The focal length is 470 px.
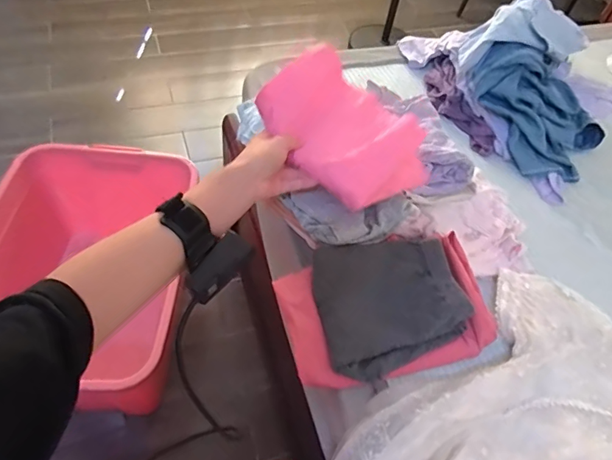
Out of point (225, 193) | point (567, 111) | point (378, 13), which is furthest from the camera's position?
point (378, 13)

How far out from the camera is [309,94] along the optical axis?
59.2 centimetres

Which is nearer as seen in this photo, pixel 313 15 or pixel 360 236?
pixel 360 236

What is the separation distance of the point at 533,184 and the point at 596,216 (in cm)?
10.3

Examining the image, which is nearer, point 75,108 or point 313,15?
point 75,108

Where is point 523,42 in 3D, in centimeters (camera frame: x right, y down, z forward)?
(35.5, -30.6, 78.1)

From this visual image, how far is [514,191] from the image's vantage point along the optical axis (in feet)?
2.497

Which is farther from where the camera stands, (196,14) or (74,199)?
(196,14)

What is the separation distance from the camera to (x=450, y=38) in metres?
0.926

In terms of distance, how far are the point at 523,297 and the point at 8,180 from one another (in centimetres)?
100.8

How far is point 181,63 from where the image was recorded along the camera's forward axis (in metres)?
1.740

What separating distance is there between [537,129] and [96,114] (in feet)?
4.514

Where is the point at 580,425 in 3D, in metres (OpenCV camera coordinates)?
(0.306, 0.218, 0.538)

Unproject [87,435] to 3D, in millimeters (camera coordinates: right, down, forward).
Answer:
(-424, 399, 913)

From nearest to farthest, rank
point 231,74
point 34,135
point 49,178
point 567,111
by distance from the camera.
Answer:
point 567,111, point 49,178, point 34,135, point 231,74

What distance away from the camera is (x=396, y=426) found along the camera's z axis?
51.9cm

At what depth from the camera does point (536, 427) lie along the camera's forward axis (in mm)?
543

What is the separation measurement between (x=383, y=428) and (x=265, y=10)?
200.3 cm

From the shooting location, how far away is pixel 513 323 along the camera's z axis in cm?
58.9

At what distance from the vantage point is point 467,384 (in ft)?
1.795

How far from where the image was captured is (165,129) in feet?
5.390

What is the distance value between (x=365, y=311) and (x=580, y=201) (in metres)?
0.450

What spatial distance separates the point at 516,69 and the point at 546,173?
18.0cm
